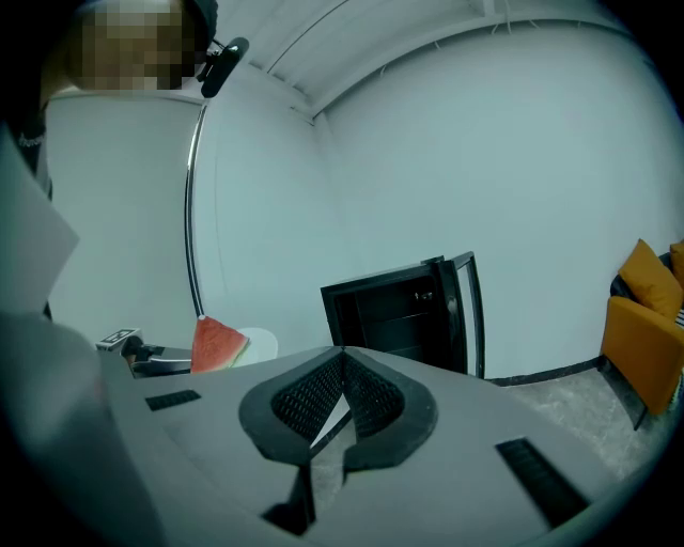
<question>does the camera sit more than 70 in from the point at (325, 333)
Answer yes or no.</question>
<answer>No</answer>
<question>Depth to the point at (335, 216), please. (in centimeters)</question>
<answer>133.1</answer>
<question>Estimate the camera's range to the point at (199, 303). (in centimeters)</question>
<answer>53.8</answer>
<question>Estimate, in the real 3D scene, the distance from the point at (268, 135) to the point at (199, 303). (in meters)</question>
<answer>1.209</answer>
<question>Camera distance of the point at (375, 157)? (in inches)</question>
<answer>43.8</answer>
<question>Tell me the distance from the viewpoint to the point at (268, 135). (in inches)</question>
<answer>36.5</answer>
